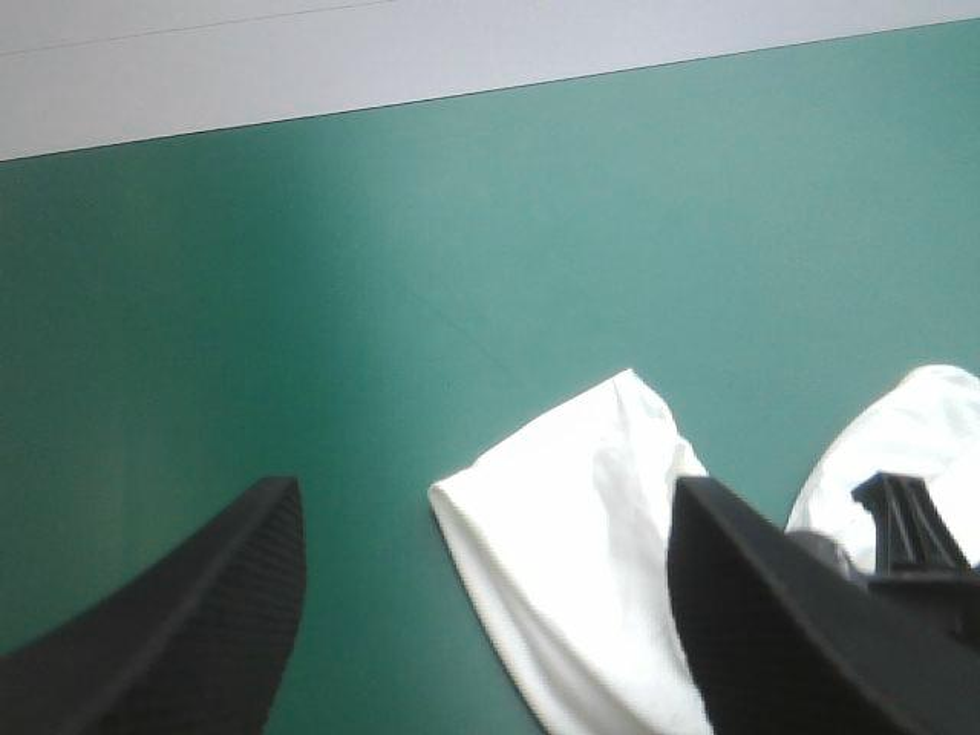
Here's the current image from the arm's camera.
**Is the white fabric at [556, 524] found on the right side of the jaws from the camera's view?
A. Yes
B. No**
A. Yes

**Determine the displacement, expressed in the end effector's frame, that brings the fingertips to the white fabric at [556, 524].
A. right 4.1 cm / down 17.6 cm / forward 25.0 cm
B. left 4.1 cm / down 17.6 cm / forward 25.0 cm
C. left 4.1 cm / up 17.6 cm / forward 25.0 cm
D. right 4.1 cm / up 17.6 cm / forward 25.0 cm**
A. right 4.1 cm / down 17.6 cm / forward 25.0 cm

